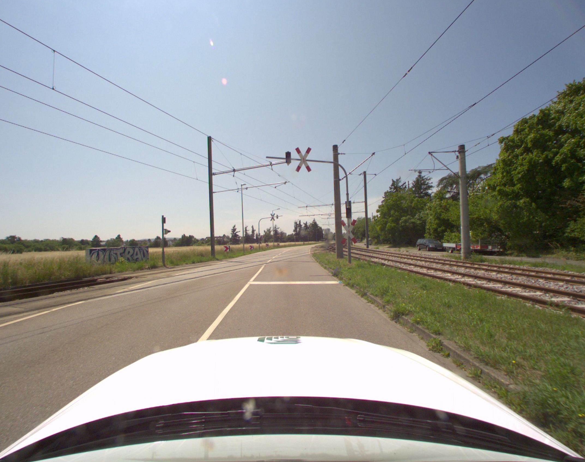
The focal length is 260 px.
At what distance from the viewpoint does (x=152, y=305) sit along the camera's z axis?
19.3 feet

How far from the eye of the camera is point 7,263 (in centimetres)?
998

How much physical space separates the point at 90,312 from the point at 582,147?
2768cm

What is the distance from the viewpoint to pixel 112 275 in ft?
41.8

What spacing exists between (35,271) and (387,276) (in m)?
13.7

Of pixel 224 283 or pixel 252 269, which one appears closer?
pixel 224 283

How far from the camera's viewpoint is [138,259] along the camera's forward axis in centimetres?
1706

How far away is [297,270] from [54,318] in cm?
961

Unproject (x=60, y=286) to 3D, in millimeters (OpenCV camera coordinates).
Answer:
(-9327, 2195, 9923)

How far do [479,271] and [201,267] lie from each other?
13975mm

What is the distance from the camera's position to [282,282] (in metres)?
9.30

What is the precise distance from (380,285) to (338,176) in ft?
39.8

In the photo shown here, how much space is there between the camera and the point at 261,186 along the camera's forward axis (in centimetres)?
2106

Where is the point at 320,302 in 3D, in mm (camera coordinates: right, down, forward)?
(651, 1706, 6429)

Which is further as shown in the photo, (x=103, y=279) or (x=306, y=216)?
(x=306, y=216)

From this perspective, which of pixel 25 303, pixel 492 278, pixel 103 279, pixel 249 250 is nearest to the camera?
pixel 25 303

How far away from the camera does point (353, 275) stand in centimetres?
923

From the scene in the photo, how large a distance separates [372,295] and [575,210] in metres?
19.3

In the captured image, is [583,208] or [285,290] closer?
[285,290]

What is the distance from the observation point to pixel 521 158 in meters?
19.8

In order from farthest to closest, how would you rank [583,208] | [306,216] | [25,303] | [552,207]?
[306,216] → [552,207] → [583,208] → [25,303]

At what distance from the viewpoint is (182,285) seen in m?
8.62

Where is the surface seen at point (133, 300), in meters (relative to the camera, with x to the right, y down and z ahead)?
(-4.11, 1.76, 6.48)
